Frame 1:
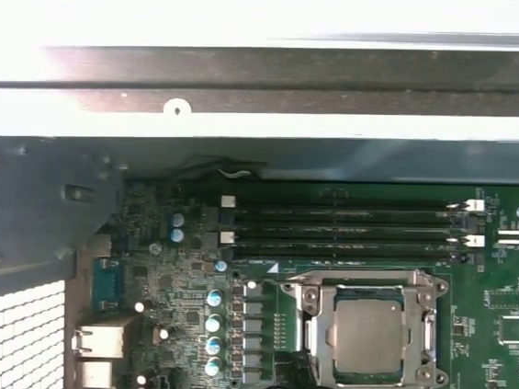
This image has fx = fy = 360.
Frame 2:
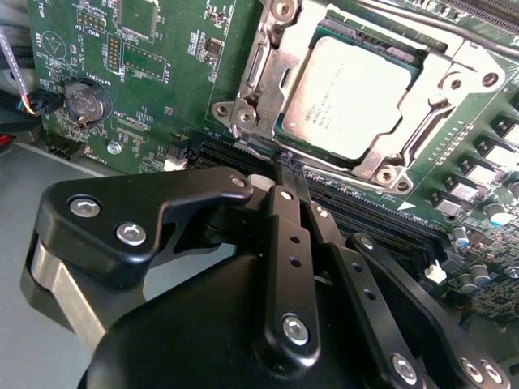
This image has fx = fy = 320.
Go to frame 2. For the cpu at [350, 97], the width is 43 mm.
